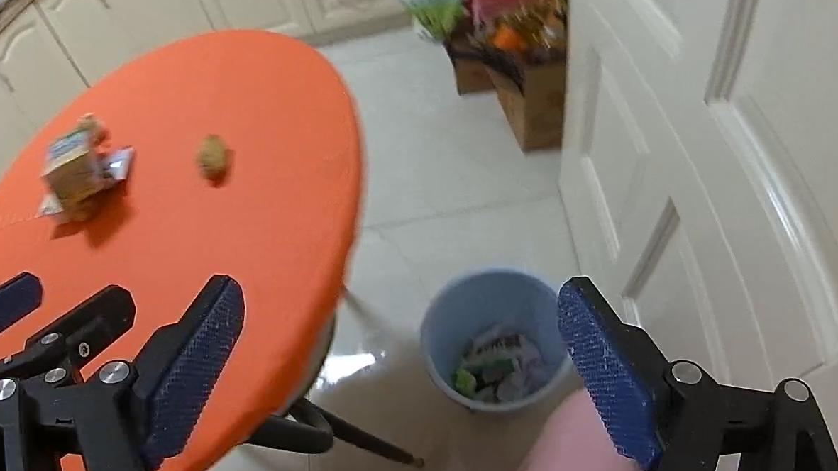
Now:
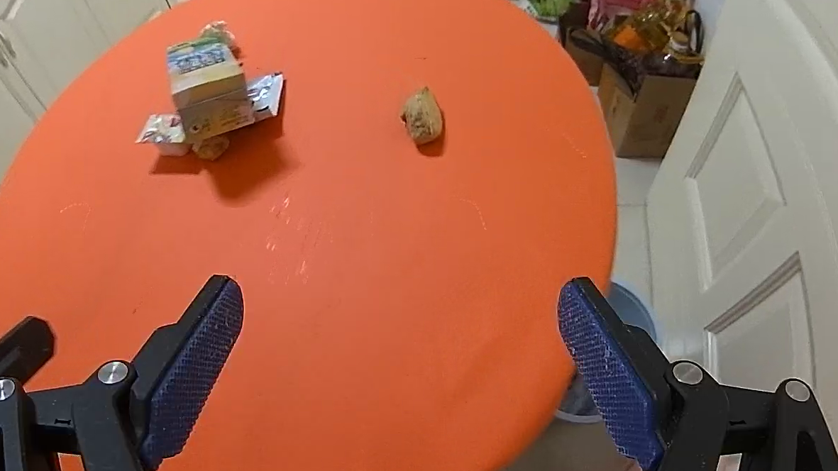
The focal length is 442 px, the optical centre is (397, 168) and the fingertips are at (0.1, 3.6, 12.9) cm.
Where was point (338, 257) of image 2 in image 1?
[155, 275]
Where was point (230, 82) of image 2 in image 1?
[79, 161]
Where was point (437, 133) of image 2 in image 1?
[220, 168]
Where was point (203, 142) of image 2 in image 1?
[74, 208]
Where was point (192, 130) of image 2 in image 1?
[61, 200]
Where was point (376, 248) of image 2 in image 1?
[178, 263]
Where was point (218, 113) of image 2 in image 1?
[75, 184]
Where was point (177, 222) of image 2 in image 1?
[66, 270]
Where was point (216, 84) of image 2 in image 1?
[70, 164]
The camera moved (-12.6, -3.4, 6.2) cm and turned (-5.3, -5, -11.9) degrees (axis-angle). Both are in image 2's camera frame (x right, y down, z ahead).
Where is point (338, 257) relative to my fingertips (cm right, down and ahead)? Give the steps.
In image 1: (155, 275)
Lens distortion: too large to triangulate
Depth ~ 23.3 cm
Right of the camera = (x - centre x) * depth / focal length = (338 - 397) * 23.3 / 442 = -3.1 cm
Down from the camera = (y - centre y) * depth / focal length = (257 - 168) * 23.3 / 442 = 4.7 cm
Offset = (right, down, depth) - fingertips = (-3.1, 4.7, 23.3) - (0.1, 3.6, 12.9) = (-3.2, 1.1, 10.4) cm
Would closing now pinch that exact spot? no
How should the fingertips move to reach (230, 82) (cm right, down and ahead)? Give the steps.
In image 1: (79, 161)
Lens distortion: too large to triangulate
Depth ~ 25.0 cm
Right of the camera ~ -10.1 cm
Down from the camera ~ -5.2 cm
Offset = (right, down, depth) - fingertips = (-10.1, -5.2, 25.0) - (0.1, 3.6, 12.9) = (-10.2, -8.8, 12.1) cm
Would closing now pinch that exact spot? no
